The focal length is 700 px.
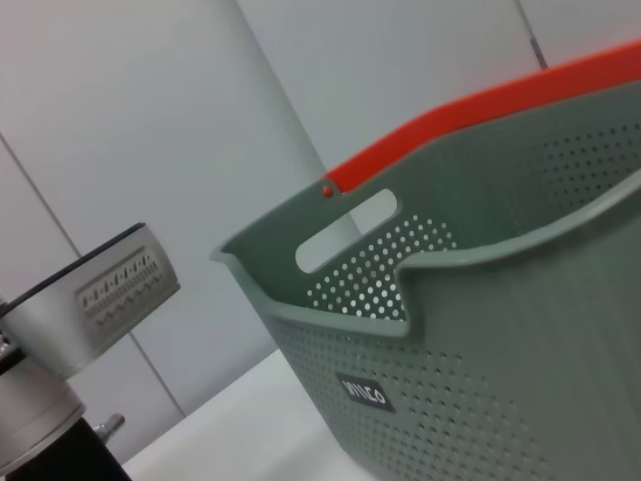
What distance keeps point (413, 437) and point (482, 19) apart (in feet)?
1.097

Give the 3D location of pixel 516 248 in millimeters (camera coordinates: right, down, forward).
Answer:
(68, 3, 245)

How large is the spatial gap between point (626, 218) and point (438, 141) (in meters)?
0.383

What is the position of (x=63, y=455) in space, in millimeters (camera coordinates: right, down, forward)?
(-145, 122, 406)

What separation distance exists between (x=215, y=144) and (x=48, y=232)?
0.210 metres

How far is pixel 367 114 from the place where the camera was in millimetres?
736

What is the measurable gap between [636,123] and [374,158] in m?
0.219

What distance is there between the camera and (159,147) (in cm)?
81.2

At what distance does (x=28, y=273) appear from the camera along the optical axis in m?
0.769

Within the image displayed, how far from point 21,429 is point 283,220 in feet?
0.849

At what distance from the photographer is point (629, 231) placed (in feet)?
0.823

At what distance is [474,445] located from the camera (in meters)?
0.338

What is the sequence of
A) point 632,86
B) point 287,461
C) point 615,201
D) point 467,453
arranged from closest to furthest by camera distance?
1. point 615,201
2. point 467,453
3. point 632,86
4. point 287,461

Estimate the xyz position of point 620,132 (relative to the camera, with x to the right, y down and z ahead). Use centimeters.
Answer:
(20.7, -7.4, 48.9)

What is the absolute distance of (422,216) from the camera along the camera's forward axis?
63.2cm

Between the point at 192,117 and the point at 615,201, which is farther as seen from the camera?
the point at 192,117

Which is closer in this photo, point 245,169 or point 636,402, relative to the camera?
point 636,402

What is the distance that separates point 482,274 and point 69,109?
2.062 feet

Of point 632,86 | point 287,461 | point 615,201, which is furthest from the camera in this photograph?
point 287,461

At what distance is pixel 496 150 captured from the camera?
1.936 feet

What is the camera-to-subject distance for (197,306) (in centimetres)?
84.5

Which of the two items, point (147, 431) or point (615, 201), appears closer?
point (615, 201)

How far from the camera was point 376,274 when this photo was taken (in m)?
0.615
